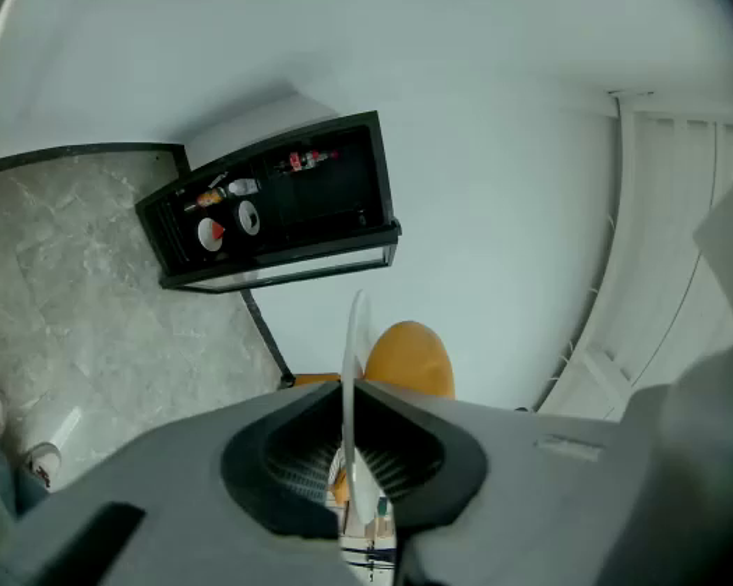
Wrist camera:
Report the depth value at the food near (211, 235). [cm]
75.4 cm
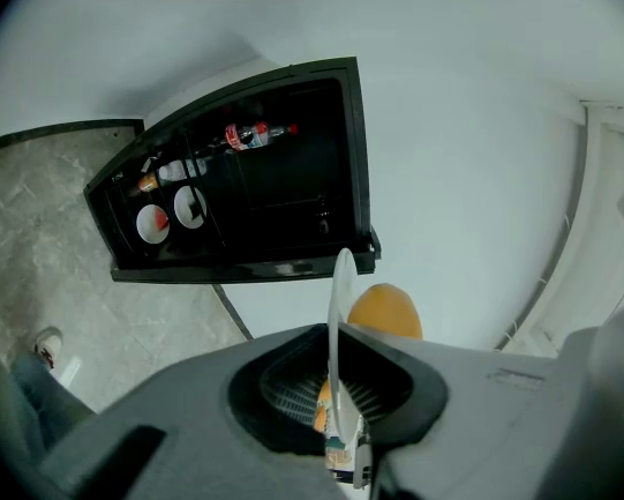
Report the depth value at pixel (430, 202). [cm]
68.4 cm
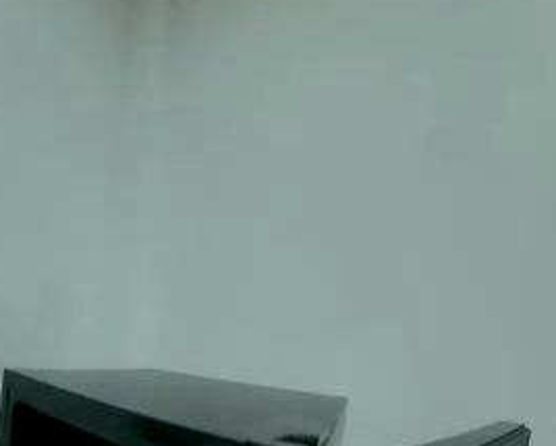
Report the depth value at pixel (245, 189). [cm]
76.2 cm
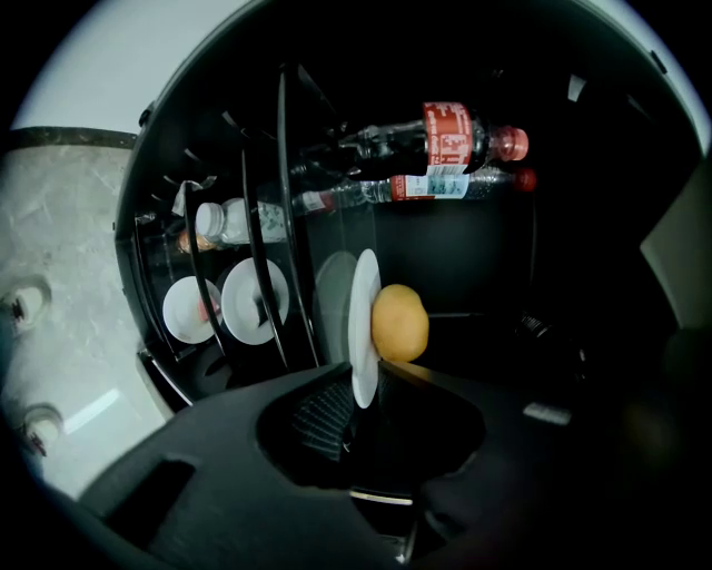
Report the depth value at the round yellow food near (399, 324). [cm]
15.8 cm
